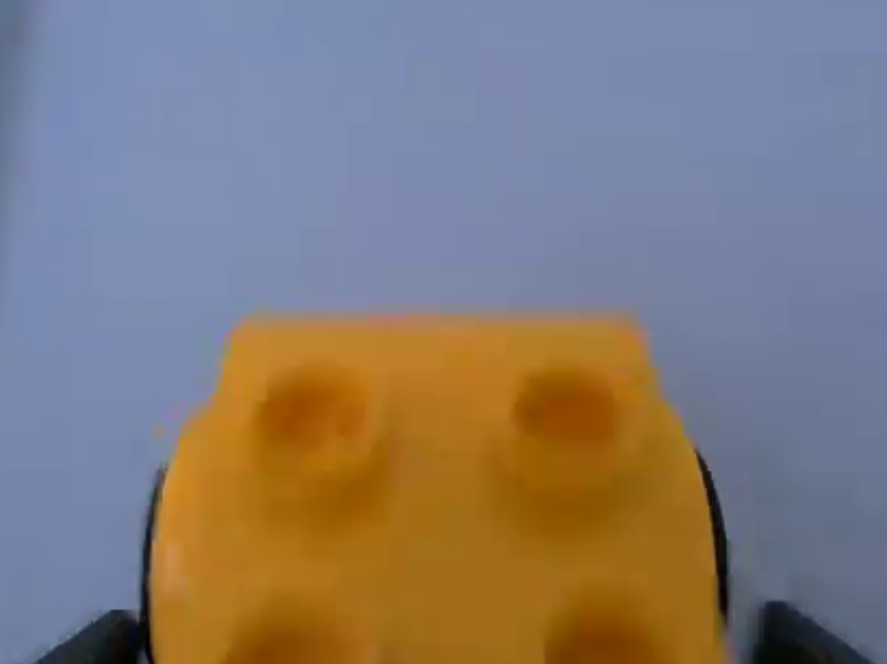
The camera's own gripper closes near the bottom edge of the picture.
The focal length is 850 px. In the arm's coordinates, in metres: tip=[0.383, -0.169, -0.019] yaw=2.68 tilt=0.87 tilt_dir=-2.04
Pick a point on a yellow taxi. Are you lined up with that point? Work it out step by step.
Yellow taxi: pixel (436, 539)
Where the gripper would land if it went straight down: (449, 654)
Gap right in the image ≈ -0.001 m
Gap up in the image ≈ 0.007 m
Image right, in the arm's axes = (cos(yaw), sin(yaw)) = (cos(2.68), sin(2.68)) = (-0.895, 0.445)
Image up, in the arm's axes = (-sin(yaw), cos(yaw)) = (-0.445, -0.895)
Move = gap right × image right + gap up × image up = -0.001 × (-0.895, 0.445) + 0.007 × (-0.445, -0.895) = (-0.002, -0.007) m
New position = tip + move = (0.383, -0.169) + (-0.002, -0.007) = (0.381, -0.176) m
Length of the move = √((-0.002)² + (-0.007)²) = 0.007 m
Lined up (within 0.02 m)? 0.007 < 0.02, so yes
